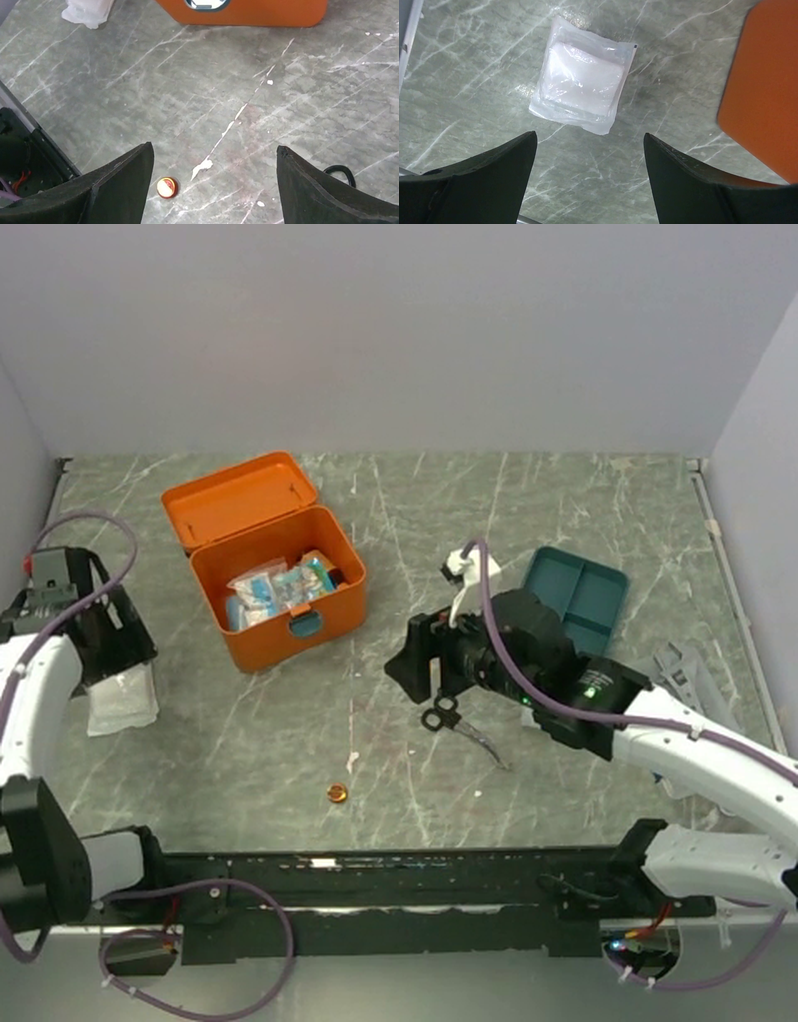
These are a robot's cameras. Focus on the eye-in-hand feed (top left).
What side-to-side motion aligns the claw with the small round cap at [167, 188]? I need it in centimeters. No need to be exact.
6 cm to the left
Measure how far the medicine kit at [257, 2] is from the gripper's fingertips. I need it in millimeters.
about 218 mm
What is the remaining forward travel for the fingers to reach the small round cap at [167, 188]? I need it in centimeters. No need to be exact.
about 8 cm
